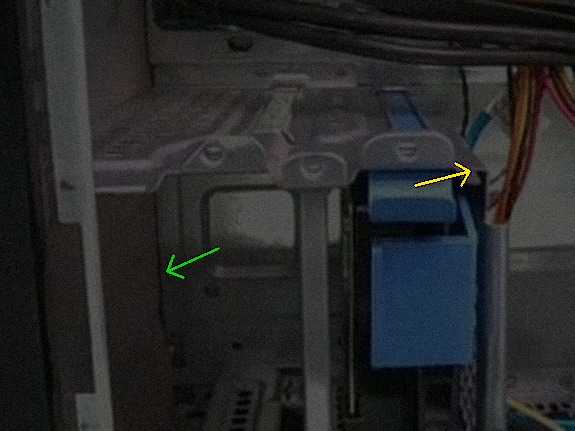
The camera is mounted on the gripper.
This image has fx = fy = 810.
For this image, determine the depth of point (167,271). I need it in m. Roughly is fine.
Roughly 0.33 meters.
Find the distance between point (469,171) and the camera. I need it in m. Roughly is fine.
It's roughly 0.16 meters from the lens.
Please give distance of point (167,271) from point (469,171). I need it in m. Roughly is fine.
About 0.19 meters, straight-line.
